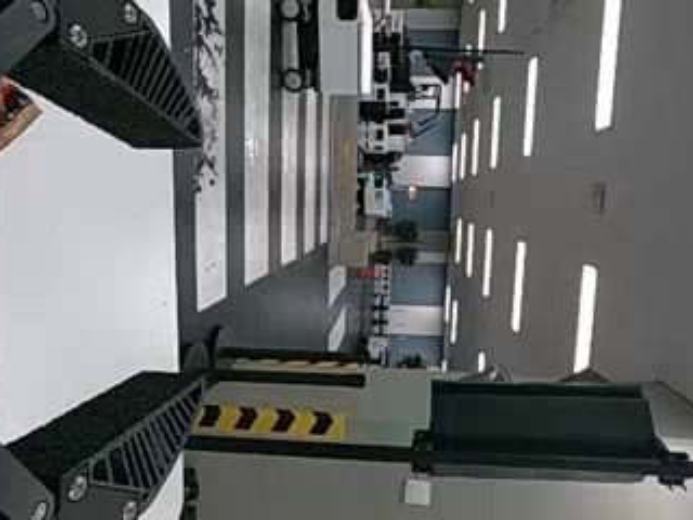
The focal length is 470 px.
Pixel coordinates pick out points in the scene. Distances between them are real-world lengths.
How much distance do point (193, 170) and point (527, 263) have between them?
15.551 feet

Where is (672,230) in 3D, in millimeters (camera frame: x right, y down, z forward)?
(1991, -179, 2745)

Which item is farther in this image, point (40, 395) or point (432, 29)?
point (432, 29)

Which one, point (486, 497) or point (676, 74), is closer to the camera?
point (486, 497)

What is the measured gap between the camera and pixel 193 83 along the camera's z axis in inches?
91.43

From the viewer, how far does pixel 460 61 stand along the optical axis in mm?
6217

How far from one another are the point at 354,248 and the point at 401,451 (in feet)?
17.74

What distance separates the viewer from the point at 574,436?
146.9 cm

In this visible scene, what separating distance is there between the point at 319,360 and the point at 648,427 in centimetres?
167.6

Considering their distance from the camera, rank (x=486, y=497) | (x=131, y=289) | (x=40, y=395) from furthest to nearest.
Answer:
1. (x=486, y=497)
2. (x=131, y=289)
3. (x=40, y=395)

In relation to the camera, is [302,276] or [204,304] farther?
[302,276]

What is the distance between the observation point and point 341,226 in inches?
273.45

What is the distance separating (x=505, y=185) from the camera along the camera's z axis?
24.124ft

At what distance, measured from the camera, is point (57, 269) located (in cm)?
42.3

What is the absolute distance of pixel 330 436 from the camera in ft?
7.53

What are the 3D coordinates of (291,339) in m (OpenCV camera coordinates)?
(-0.530, 0.768, 4.611)

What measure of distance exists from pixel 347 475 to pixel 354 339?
862.3cm

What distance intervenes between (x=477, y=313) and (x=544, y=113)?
4.66 m

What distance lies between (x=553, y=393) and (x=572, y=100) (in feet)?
13.07

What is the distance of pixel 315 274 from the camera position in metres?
5.76

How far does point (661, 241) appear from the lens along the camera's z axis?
9.394ft

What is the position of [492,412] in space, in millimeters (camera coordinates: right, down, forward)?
(483, 505, 1528)

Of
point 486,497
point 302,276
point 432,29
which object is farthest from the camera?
point 432,29
